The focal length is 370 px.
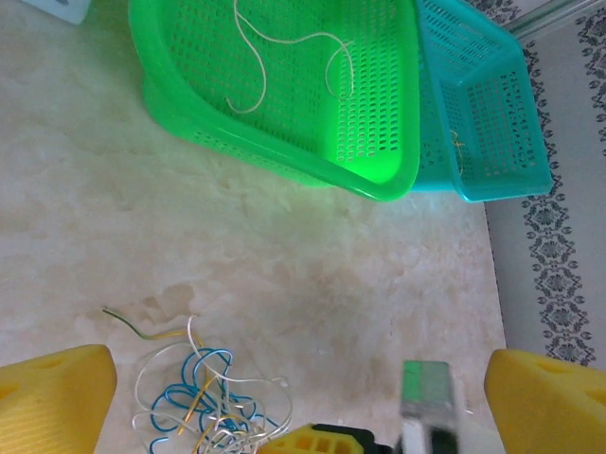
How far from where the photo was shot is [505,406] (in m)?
0.087

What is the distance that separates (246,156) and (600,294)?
63.9 cm

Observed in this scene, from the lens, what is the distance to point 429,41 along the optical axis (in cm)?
39.6

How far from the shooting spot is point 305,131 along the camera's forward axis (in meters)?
0.392

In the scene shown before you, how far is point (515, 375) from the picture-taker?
0.083 meters

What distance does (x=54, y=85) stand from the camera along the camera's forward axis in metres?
0.249

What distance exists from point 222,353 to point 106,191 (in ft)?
0.492

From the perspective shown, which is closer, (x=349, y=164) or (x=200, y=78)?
(x=200, y=78)

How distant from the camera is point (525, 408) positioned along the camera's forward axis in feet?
0.262

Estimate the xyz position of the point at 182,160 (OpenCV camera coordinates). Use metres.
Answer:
(-0.093, -0.057, 0.301)

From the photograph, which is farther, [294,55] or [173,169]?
[294,55]

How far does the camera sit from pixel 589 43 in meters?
0.630

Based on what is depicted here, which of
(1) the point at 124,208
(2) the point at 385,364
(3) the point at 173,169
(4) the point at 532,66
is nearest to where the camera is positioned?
(1) the point at 124,208

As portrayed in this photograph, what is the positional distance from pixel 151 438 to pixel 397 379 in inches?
11.19

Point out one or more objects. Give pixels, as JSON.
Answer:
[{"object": "cables", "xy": [194, 397]}, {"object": "loose pale wire", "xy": [285, 42]}]

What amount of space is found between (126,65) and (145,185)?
95 mm

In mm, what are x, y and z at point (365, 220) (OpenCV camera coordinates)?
(81, -11, 442)

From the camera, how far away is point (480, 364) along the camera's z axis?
1.871 ft
